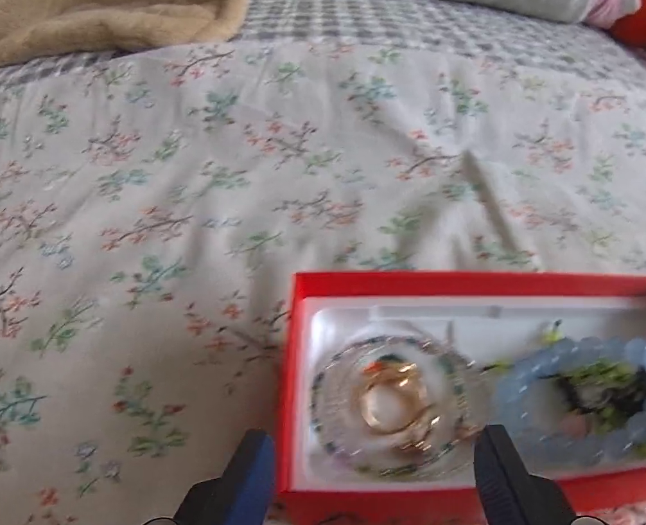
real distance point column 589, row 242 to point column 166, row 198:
29 centimetres
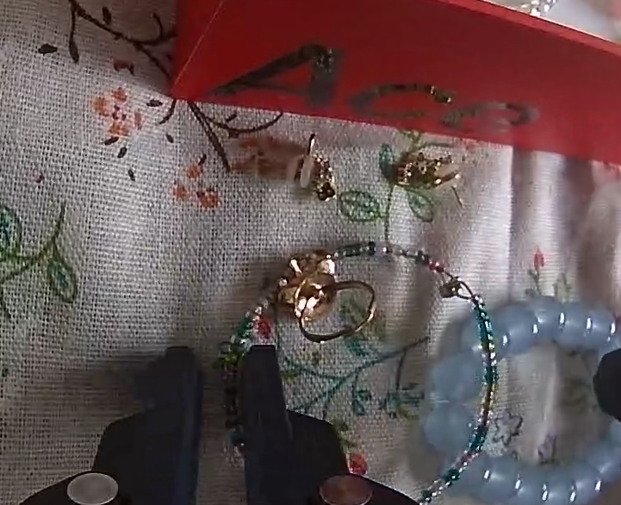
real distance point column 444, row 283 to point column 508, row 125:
4 centimetres
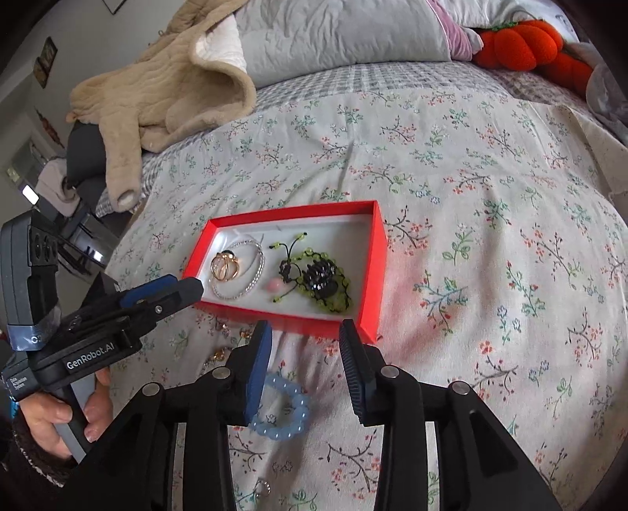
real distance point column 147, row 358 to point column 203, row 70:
84 centimetres
